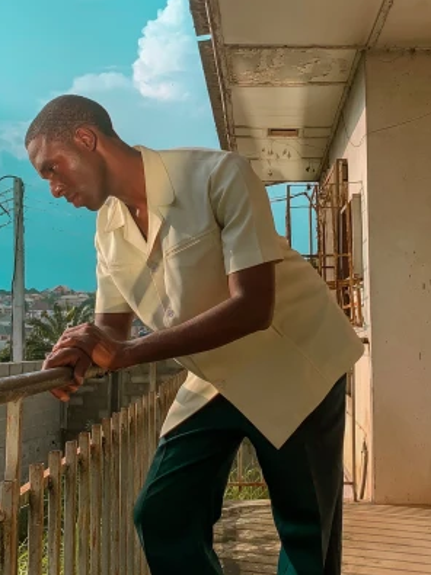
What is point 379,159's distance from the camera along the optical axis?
4.69m

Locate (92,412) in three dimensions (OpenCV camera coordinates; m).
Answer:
(-1.82, 1.86, 11.81)

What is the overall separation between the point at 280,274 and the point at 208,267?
0.18 meters

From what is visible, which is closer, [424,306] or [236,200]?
[236,200]

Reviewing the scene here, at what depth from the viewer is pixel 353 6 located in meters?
4.19

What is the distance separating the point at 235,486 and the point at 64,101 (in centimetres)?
513

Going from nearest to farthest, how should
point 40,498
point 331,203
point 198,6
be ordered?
1. point 40,498
2. point 198,6
3. point 331,203

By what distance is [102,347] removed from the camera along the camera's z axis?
1492mm

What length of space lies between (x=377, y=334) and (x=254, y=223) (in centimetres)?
330

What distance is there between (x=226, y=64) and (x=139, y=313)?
149 inches

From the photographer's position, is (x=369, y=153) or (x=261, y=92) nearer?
(x=369, y=153)

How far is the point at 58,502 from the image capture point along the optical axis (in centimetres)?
155

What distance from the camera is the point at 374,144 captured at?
4.70 metres

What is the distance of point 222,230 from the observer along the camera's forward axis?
159 centimetres

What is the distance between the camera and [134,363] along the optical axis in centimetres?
149

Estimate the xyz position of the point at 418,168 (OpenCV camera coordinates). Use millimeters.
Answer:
(1243, -731, 4674)

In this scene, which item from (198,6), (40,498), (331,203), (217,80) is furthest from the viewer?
(331,203)

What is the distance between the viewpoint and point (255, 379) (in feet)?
5.26

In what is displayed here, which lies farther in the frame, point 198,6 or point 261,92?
point 261,92

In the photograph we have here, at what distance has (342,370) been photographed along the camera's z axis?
1670mm

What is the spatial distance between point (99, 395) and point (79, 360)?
35.1 feet

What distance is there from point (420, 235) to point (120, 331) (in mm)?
3118

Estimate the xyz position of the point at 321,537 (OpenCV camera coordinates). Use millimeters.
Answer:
(224, 528, 1647)
